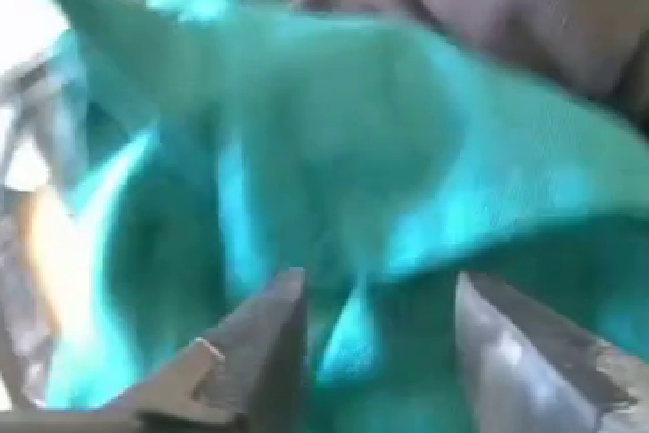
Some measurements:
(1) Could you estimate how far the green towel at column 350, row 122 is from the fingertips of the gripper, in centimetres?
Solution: 3.6 centimetres.
